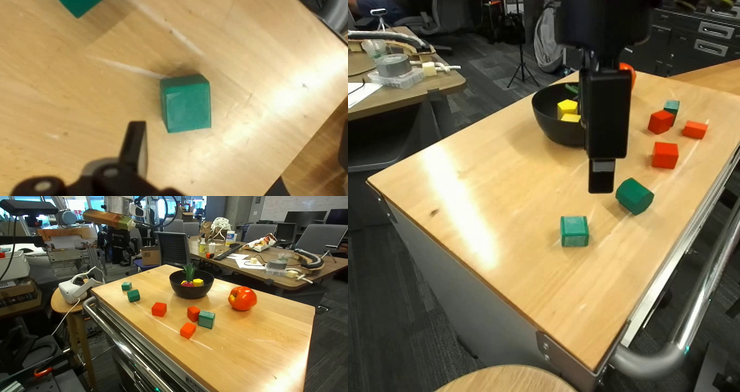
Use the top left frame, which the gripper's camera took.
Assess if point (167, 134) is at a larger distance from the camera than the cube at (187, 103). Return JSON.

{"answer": true}

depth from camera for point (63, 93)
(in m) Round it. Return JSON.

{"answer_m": 0.26}

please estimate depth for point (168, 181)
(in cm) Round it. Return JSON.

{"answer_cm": 29}

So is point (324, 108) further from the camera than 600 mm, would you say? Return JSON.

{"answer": false}

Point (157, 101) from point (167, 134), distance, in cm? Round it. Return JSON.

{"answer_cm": 3}

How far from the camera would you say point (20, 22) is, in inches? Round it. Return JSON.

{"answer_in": 10}

